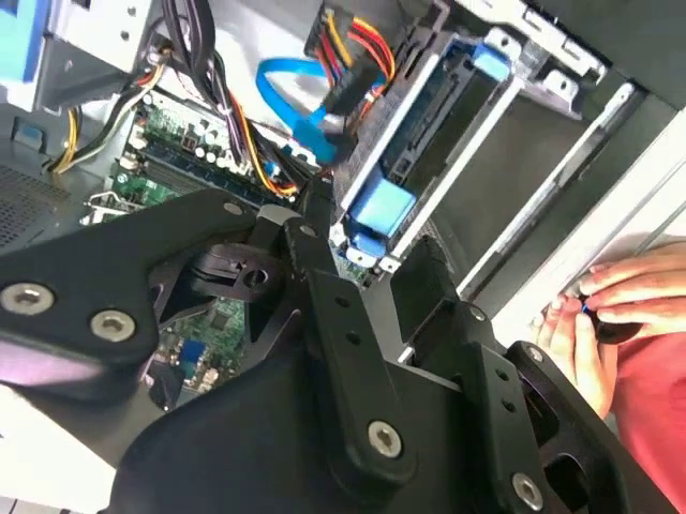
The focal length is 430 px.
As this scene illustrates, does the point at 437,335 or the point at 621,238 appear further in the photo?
the point at 621,238

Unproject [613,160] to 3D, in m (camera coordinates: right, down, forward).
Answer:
(0.128, -0.045, 0.197)

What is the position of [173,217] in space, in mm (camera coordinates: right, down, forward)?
(-36, -8, 91)

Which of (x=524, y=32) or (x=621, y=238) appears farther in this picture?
(x=621, y=238)

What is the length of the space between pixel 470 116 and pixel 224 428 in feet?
0.620

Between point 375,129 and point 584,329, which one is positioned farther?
point 584,329

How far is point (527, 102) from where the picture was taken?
29.0 centimetres

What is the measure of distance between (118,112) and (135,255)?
30.1 centimetres

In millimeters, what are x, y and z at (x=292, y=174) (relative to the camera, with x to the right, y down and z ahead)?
(-34, -57, 299)

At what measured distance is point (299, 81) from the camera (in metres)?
0.338

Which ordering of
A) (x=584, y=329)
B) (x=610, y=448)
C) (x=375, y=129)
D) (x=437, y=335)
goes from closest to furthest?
(x=610, y=448), (x=437, y=335), (x=375, y=129), (x=584, y=329)

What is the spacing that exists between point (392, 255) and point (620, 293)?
0.288 meters

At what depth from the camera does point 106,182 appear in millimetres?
359

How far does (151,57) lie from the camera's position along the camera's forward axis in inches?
11.01

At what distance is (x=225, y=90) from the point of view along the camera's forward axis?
267 millimetres

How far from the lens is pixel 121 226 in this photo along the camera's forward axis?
81 mm

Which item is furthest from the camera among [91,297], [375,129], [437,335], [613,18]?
[375,129]

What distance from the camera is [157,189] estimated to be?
1.181 feet

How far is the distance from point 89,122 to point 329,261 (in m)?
0.322

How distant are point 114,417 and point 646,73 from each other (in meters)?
0.226

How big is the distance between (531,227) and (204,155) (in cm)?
24.8

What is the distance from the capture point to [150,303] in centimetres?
6.9

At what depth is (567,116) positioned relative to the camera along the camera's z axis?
23.6 cm
